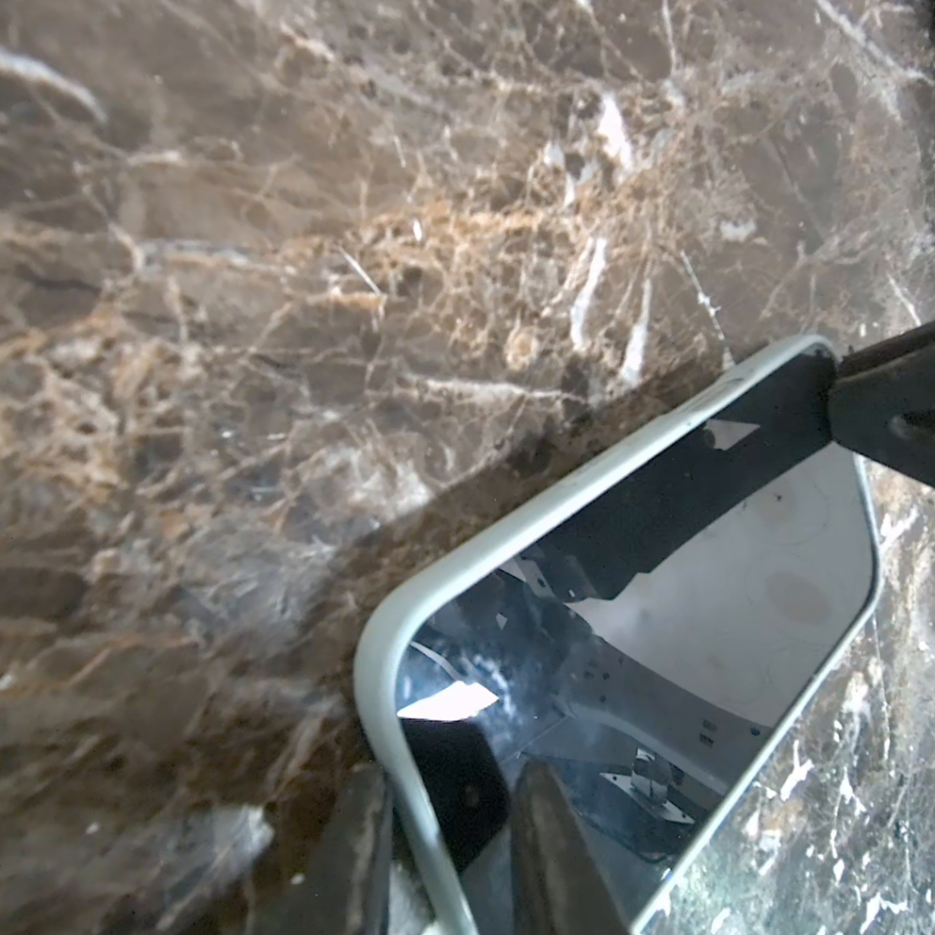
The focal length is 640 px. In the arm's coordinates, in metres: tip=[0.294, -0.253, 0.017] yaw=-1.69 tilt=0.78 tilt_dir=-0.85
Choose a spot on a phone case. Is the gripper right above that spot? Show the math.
Phone case: at (385, 658)
Where the gripper would land: (433, 799)
Offset right in the picture ≈ -0.009 m
Offset up in the picture ≈ 0.021 m
Picture right, in the arm's axes = (cos(yaw), sin(yaw)) = (cos(-1.69), sin(-1.69)) = (-0.119, -0.993)
Picture up, in the arm's axes = (-sin(yaw), cos(yaw)) = (0.993, -0.119)
Move = offset right × picture right + offset up × picture up = -0.009 × (-0.119, -0.993) + 0.021 × (0.993, -0.119) = (0.022, 0.006) m
New position = tip + move = (0.294, -0.253) + (0.022, 0.006) = (0.316, -0.247) m
Length of the move = √(0.022² + 0.006²) = 0.023 m
Lined up (within 0.02 m)? 0.023 ≥ 0.02, so no
